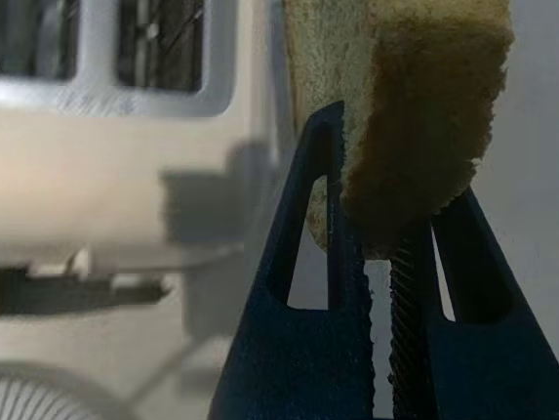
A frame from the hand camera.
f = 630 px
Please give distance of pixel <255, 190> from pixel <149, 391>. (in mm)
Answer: approx. 179 millimetres
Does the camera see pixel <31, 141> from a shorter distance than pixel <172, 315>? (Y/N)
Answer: Y
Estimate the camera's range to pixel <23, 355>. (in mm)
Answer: approx. 318 millimetres
